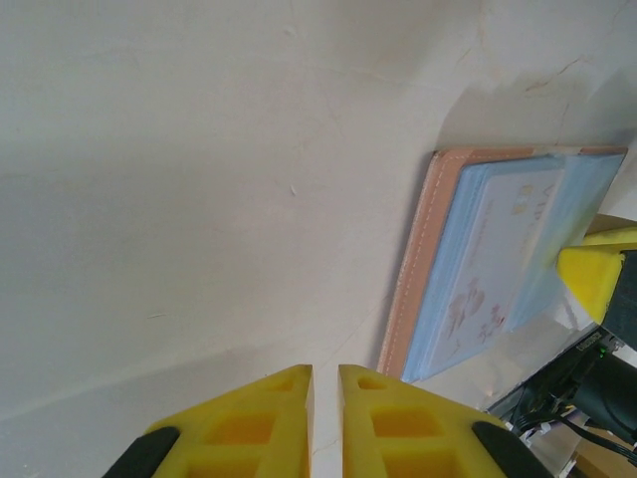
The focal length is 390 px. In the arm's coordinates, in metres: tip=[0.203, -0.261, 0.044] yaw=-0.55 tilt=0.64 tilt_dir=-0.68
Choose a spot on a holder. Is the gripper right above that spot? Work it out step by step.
Holder: pixel (413, 270)
Going straight down, the gripper lands at: (266, 319)
Gap right in the picture ≈ 0.057 m
Gap up in the picture ≈ -0.004 m
Picture right, in the arm's axes = (cos(yaw), sin(yaw)) = (cos(-0.55), sin(-0.55)) = (0.853, -0.523)
Picture up, in the arm's axes = (-sin(yaw), cos(yaw)) = (0.523, 0.853)
Move = gap right * picture right + gap up * picture up = 0.057 * (0.853, -0.523) + (-0.004) * (0.523, 0.853) = (0.047, -0.033) m
New position = tip + move = (0.203, -0.261) + (0.047, -0.033) = (0.250, -0.294) m
Distance to move = sqrt(0.047^2 + (-0.033)^2) = 0.057 m
Lined up (within 0.02 m)? 0.057 >= 0.02, so no
